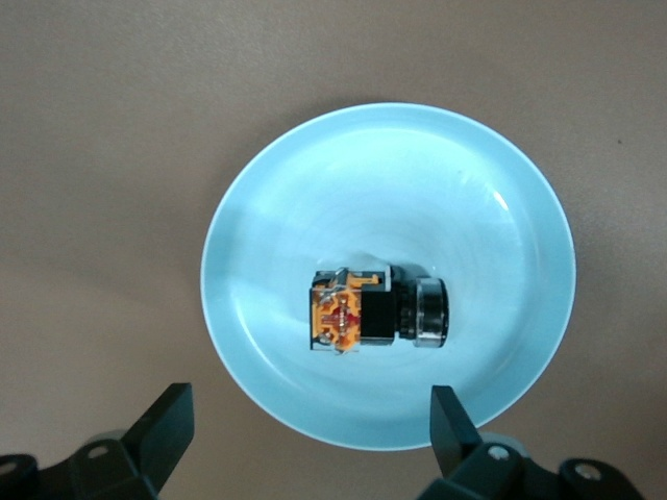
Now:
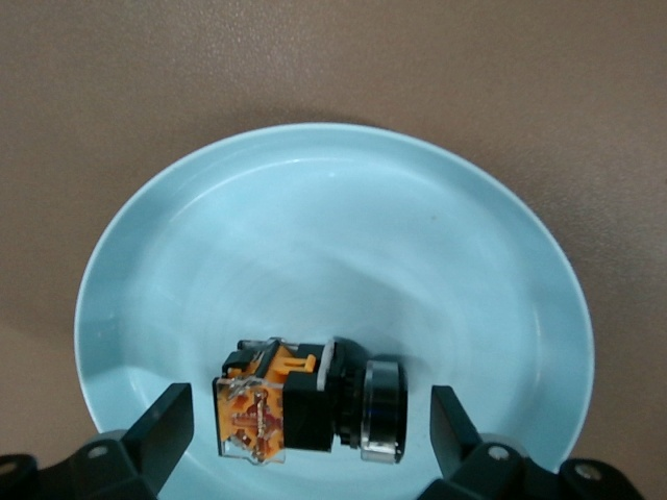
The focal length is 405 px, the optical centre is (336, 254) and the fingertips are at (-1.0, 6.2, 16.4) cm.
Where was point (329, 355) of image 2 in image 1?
[389, 272]
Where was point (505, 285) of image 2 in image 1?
[512, 221]
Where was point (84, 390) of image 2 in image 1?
[207, 303]
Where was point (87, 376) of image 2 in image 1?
[207, 290]
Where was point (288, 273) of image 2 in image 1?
[354, 216]
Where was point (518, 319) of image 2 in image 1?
[521, 246]
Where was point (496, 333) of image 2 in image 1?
[506, 257]
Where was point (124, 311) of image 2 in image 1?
[236, 249]
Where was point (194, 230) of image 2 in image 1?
[287, 188]
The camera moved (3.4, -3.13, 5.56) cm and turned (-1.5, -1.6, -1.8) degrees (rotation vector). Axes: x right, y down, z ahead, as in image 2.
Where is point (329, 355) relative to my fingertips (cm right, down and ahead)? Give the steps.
Match in image 1: (389, 272)
Lens distortion: small
Without the rotation = (389, 272) rotated by (1.5, 1.6, 1.8) degrees = (400, 263)
Disparity in y = 263 - 355 = -92 px
Pixels from centre = 263 - 254 = 9 px
Depth = (focal length * move down - pixels from centre * move ahead) / disparity = (405 * (-3.13) - 9 * 5.56) / (-92) = (-1267.65 - 50.04) / (-92) = -1317.69 / (-92) = 14.3 cm
Right of the camera = (x - centre x) * depth / focal length = (329 - 336) * 14.3 / 405 = -0.2 cm
Down from the camera = (y - centre y) * depth / focal length = (355 - 254) * 14.3 / 405 = 3.6 cm
Offset = (right, down, depth) - fingertips = (-0.2, 3.6, 14.3) - (-1.0, 6.2, 16.4) = (0.8, -2.6, -2.1) cm
Is that point where the fingertips would close? no
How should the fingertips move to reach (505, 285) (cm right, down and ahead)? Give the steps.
Match in image 1: (512, 221)
Lens distortion: small
Without the rotation = (512, 221) rotated by (1.5, 1.6, 1.8) degrees = (527, 216)
Disparity in y = 216 - 285 = -69 px
Pixels from centre = 216 - 254 = -38 px
Depth = (focal length * move down - pixels from centre * move ahead) / disparity = (405 * (-3.13) - (-38) * 5.56) / (-69) = (-1267.65 - (-211.28)) / (-69) = -1056.37 / (-69) = 15.3 cm
Right of the camera = (x - centre x) * depth / focal length = (505 - 336) * 15.3 / 405 = 6.4 cm
Down from the camera = (y - centre y) * depth / focal length = (285 - 254) * 15.3 / 405 = 1.2 cm
Offset = (right, down, depth) - fingertips = (6.4, 1.2, 15.3) - (-1.0, 6.2, 16.4) = (7.4, -5.0, -1.1) cm
Is that point where the fingertips would close? no
